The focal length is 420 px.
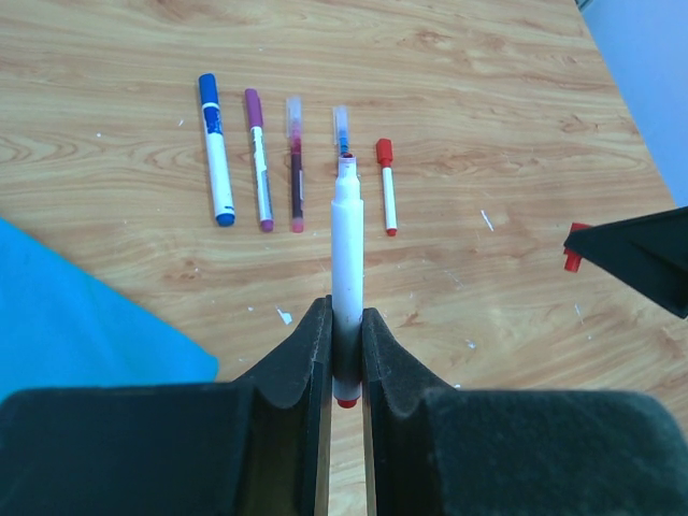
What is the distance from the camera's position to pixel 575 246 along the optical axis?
0.278m

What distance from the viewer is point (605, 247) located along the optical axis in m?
0.265

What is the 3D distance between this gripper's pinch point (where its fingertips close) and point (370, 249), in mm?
243

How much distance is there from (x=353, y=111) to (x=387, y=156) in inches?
2.57

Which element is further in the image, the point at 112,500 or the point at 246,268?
the point at 246,268

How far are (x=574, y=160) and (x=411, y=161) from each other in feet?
0.875

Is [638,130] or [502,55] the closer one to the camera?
[502,55]

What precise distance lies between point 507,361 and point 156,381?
1.017ft

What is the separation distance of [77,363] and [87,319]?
27mm

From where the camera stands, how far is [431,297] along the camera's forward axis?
397 millimetres

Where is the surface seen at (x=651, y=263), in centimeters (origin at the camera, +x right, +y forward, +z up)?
(17.9, 24.7, -0.1)

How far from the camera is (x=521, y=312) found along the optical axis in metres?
0.434

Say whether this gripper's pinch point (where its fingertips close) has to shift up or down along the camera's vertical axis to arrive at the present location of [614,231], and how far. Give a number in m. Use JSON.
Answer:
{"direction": "up", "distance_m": 0.037}

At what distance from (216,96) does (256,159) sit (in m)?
0.068

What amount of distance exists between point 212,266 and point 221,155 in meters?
0.095

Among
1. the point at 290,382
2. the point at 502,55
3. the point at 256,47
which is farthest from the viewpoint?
the point at 502,55

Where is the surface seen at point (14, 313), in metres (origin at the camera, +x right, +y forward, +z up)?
(-0.199, 0.246, -0.030)

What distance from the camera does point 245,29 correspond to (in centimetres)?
42.5

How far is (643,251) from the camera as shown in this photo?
0.820 feet

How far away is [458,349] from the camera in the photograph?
388mm

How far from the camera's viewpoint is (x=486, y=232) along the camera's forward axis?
45.4 cm

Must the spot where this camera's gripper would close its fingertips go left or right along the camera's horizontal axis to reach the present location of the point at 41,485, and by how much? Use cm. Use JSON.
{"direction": "left", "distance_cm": 2.1}

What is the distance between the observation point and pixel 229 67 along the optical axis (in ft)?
1.316

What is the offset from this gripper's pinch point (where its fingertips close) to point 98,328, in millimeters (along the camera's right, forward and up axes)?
(-155, 108, -23)

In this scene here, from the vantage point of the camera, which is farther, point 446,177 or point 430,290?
point 446,177

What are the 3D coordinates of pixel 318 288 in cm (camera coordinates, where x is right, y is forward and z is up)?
(-2.7, 35.6, -2.3)

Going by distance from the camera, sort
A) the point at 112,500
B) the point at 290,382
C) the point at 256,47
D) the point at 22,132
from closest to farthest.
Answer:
the point at 112,500
the point at 290,382
the point at 22,132
the point at 256,47
